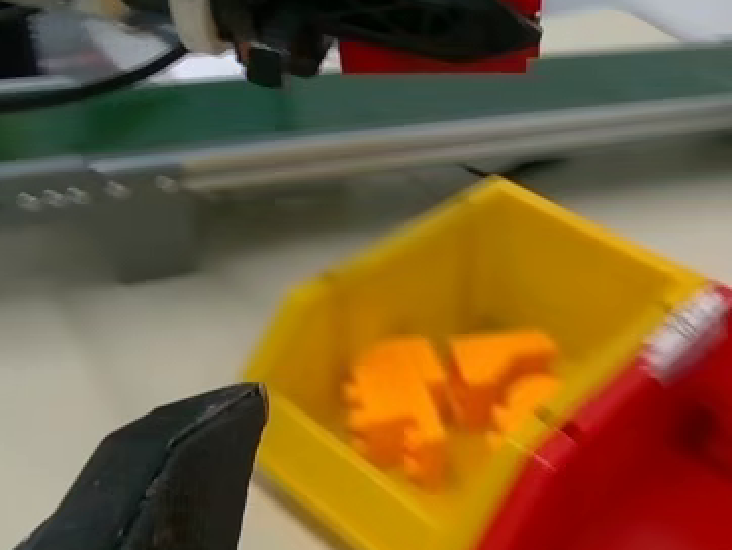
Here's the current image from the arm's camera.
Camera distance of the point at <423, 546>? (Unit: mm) 259 mm
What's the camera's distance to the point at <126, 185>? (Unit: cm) 41 cm
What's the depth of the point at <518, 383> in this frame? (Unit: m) 0.34 m
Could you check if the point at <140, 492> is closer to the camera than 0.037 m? no
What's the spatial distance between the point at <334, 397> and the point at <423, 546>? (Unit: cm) 10 cm
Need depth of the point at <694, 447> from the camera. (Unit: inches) 13 in
